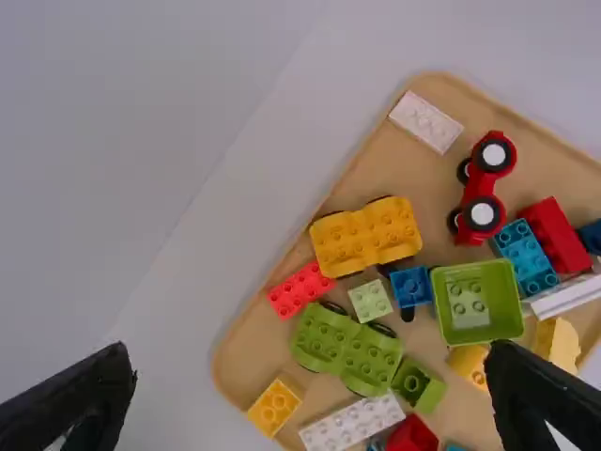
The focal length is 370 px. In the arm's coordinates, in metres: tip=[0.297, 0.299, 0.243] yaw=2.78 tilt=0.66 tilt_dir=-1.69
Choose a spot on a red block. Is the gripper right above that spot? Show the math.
Red block: at (556, 235)
Spot straight below the gripper: (361, 314)
Error right in the image ≈ 0.168 m
Error up in the image ≈ 0.066 m
Image right, in the arm's axes = (cos(yaw), sin(yaw)) = (cos(2.78), sin(2.78)) = (-0.935, 0.354)
Image up, in the arm's axes = (-sin(yaw), cos(yaw)) = (-0.354, -0.935)
Move = error right * image right + error up * image up = 0.168 * (-0.935, 0.354) + 0.066 * (-0.354, -0.935) = (-0.180, -0.002) m
Goal = tip + move = (0.297, 0.299) + (-0.180, -0.002) = (0.117, 0.297) m
Distance to move = sqrt((-0.180)^2 + (-0.002)^2) = 0.180 m
Lined up (within 0.02 m)? 0.180 >= 0.02, so no
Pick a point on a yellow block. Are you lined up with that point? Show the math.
Yellow block: at (351, 241)
Spot straight below the gripper: (361, 314)
Error right in the image ≈ -0.006 m
Error up in the image ≈ 0.067 m
Image right, in the arm's axes = (cos(yaw), sin(yaw)) = (cos(2.78), sin(2.78)) = (-0.935, 0.354)
Image up, in the arm's axes = (-sin(yaw), cos(yaw)) = (-0.354, -0.935)
Move = error right * image right + error up * image up = -0.006 * (-0.935, 0.354) + 0.067 * (-0.354, -0.935) = (-0.018, -0.065) m
Goal = tip + move = (0.297, 0.299) + (-0.018, -0.065) = (0.279, 0.234) m
Distance to move = sqrt((-0.018)^2 + (-0.065)^2) = 0.067 m
Lined up (within 0.02 m)? 0.067 >= 0.02, so no
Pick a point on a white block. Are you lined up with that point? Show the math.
White block: at (414, 115)
Spot straight below the gripper: (361, 314)
Error right in the image ≈ 0.059 m
Error up in the image ≈ 0.194 m
Image right, in the arm's axes = (cos(yaw), sin(yaw)) = (cos(2.78), sin(2.78)) = (-0.935, 0.354)
Image up, in the arm's axes = (-sin(yaw), cos(yaw)) = (-0.354, -0.935)
Move = error right * image right + error up * image up = 0.059 * (-0.935, 0.354) + 0.194 * (-0.354, -0.935) = (-0.124, -0.161) m
Goal = tip + move = (0.297, 0.299) + (-0.124, -0.161) = (0.173, 0.138) m
Distance to move = sqrt((-0.124)^2 + (-0.161)^2) = 0.203 m
Lined up (within 0.02 m)? 0.203 >= 0.02, so no
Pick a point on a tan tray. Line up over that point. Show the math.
Tan tray: at (392, 163)
Spot straight below the gripper: (361, 314)
Error right in the image ≈ 0.036 m
Error up in the image ≈ 0.147 m
Image right, in the arm's axes = (cos(yaw), sin(yaw)) = (cos(2.78), sin(2.78)) = (-0.935, 0.354)
Image up, in the arm's axes = (-sin(yaw), cos(yaw)) = (-0.354, -0.935)
Move = error right * image right + error up * image up = 0.036 * (-0.935, 0.354) + 0.147 * (-0.354, -0.935) = (-0.086, -0.125) m
Goal = tip + move = (0.297, 0.299) + (-0.086, -0.125) = (0.211, 0.174) m
Distance to move = sqrt((-0.086)^2 + (-0.125)^2) = 0.152 m
Lined up to begin with (within 0.02 m)? 0.152 >= 0.02, so no
